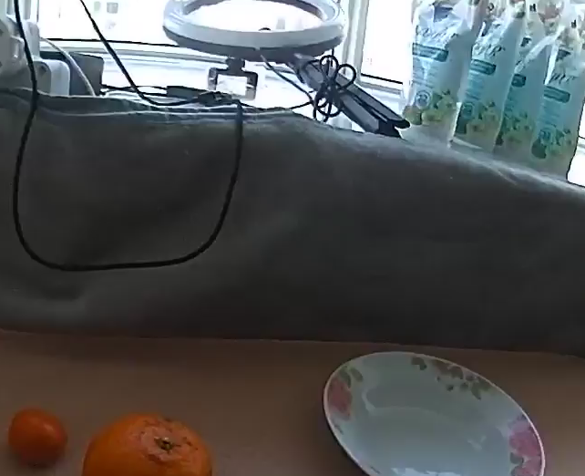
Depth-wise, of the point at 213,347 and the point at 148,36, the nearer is the point at 213,347.
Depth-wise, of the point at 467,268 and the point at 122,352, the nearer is the point at 122,352.
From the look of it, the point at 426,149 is 0.461 m from the camera.
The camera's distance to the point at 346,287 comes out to 0.457 m.
